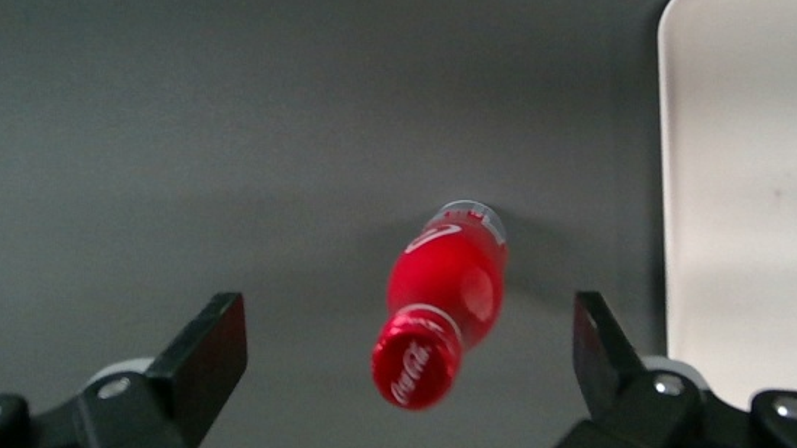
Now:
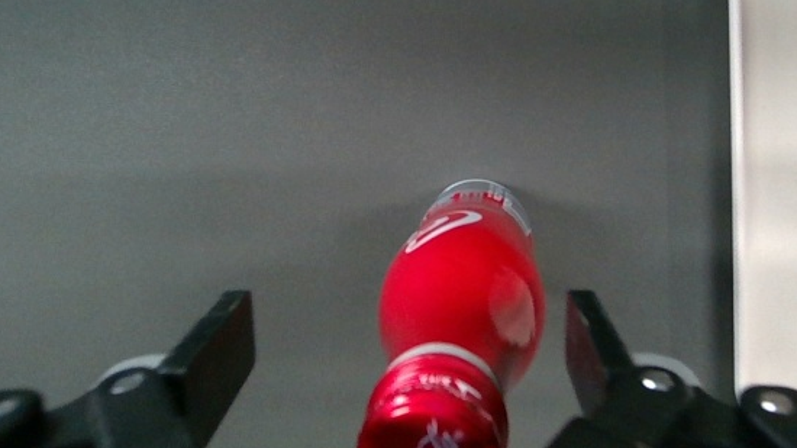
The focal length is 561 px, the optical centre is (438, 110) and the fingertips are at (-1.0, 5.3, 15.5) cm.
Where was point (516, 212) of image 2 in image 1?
[493, 226]
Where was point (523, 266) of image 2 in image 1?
[489, 265]
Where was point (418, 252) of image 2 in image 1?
[413, 253]
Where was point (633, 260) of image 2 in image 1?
[589, 264]
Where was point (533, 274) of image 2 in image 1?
[498, 272]
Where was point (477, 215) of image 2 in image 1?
[457, 227]
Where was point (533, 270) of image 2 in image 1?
[499, 269]
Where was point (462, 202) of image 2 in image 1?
[451, 218]
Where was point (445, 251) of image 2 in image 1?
[431, 252]
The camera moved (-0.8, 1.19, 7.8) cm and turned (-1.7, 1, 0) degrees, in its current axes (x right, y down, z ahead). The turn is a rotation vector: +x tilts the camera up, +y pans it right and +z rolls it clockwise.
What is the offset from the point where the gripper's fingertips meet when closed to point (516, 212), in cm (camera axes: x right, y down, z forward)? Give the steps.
In image 1: (493, 226)
Lens distortion: small
Without the rotation = (493, 226) rotated by (1.7, -1, 0) degrees = (483, 209)
Disparity in x = 483 - 516 = -33 px
Pixels from centre = 483 - 438 = 45 px
Depth = (focal length × move right - pixels from centre × move ahead) / disparity = (561 × (-0.8) - 45 × 7.8) / (-33) = (-448.8 - 351) / (-33) = -799.8 / (-33) = 24.2 cm
Right of the camera = (x - centre x) × depth / focal length = (516 - 438) × 24.2 / 561 = 3.4 cm
Down from the camera = (y - centre y) × depth / focal length = (212 - 110) × 24.2 / 561 = 4.4 cm
From the fingertips = (right, down, depth) - fingertips = (3.4, 4.4, 24.2) - (-1.0, 5.3, 15.5) = (4.4, -0.9, 8.7) cm
Between the fingers? no
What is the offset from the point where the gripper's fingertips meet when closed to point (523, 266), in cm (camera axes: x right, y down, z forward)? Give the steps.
In image 1: (489, 265)
Lens distortion: small
Without the rotation = (489, 265) rotated by (1.7, -1, 0) degrees = (479, 247)
Disparity in x = 479 - 523 = -44 px
Pixels from centre = 479 - 438 = 41 px
Depth = (focal length × move right - pixels from centre × move ahead) / disparity = (561 × (-0.8) - 41 × 7.8) / (-44) = (-448.8 - 319.8) / (-44) = -768.6 / (-44) = 17.5 cm
Right of the camera = (x - centre x) × depth / focal length = (523 - 438) × 17.5 / 561 = 2.7 cm
Down from the camera = (y - centre y) × depth / focal length = (266 - 110) × 17.5 / 561 = 4.9 cm
From the fingertips = (right, down, depth) - fingertips = (2.7, 4.9, 17.5) - (-1.0, 5.3, 15.5) = (3.7, -0.4, 2.0) cm
Between the fingers? no
